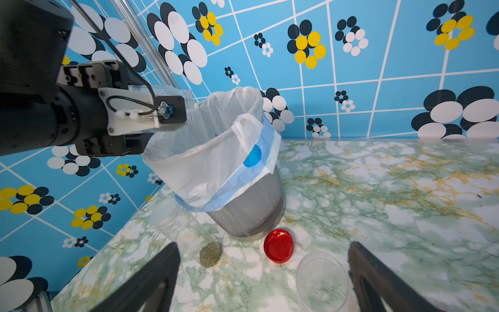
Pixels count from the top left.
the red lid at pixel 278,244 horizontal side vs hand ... right
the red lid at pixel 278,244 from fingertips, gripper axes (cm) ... 4.0 to the right, 25.2 down, 19.7 forward
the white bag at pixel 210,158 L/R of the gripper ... left
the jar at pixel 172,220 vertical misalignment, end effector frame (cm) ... 15.5 down
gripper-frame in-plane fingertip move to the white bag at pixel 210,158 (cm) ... 7.3 to the left, 3.3 down
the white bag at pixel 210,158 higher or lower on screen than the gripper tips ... higher
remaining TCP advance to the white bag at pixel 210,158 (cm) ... 16.0
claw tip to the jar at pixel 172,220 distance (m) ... 0.278
